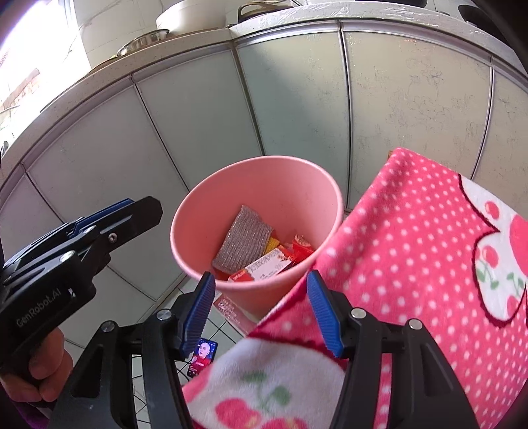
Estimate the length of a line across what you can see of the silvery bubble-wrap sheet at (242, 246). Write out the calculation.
True span ≈ 12.2 cm
Endpoints: (228, 273), (259, 216)
Apparent span = √((259 - 228)² + (273 - 216)²) = 65 px
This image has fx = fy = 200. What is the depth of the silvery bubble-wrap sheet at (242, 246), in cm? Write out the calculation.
Distance from the camera = focal length · true span / apparent span = 200 · 12.2 / 65 = 37.5 cm
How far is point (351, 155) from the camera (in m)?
0.559
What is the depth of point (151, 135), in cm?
44.7
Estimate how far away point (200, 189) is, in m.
0.299
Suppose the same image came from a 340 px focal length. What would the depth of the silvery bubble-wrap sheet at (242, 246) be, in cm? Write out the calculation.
Distance from the camera = focal length · true span / apparent span = 340 · 12.2 / 65 = 63.8 cm
